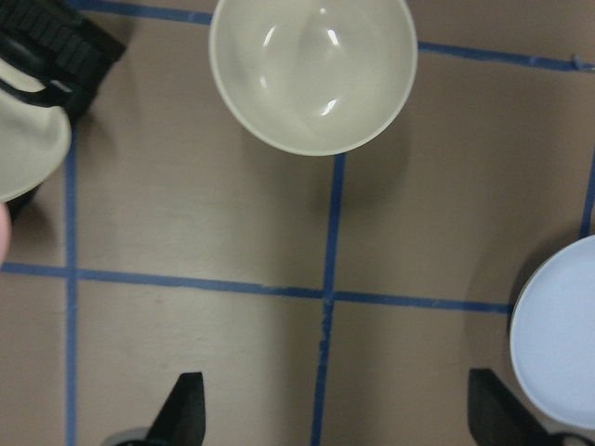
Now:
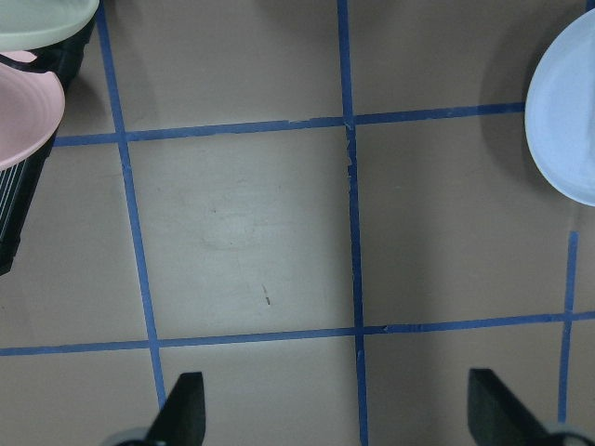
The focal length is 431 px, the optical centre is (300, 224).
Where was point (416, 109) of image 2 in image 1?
[400, 294]
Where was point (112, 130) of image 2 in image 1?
[63, 264]
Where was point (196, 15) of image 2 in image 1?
[181, 162]
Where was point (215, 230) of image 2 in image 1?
[159, 389]
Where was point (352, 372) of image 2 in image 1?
out of view
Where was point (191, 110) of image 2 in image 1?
[156, 257]
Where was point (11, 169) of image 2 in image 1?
out of view
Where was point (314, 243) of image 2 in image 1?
[269, 417]
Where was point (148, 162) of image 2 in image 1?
[97, 304]
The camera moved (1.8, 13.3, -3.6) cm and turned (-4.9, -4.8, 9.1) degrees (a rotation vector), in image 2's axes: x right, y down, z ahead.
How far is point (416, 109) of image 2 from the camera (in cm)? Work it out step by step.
Same point in image 1: (400, 294)
Lens distortion: small
Without the rotation = (400, 294) rotated by (4.9, 4.8, -9.1) degrees = (445, 238)
Shift in y = 238 - 109 = 129 px
Pixels from centre = 238 - 224 = 14 px
Depth = (focal length × move down - pixels from centre × move ahead) / shift = (431 × 13.3 - 14 × (-3.6)) / 129 = (5732.3 - (-50.4)) / 129 = 5782.7 / 129 = 44.8 cm
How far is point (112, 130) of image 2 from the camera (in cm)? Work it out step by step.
Same point in image 1: (63, 264)
Lens distortion: small
Without the rotation = (63, 264) rotated by (4.9, 4.8, -9.1) degrees = (115, 259)
Shift in y = 259 - 130 = 129 px
Pixels from centre = 259 - 224 = 35 px
Depth = (focal length × move down - pixels from centre × move ahead) / shift = (431 × 13.3 - 35 × (-3.6)) / 129 = (5732.3 - (-126)) / 129 = 5858.3 / 129 = 45.4 cm
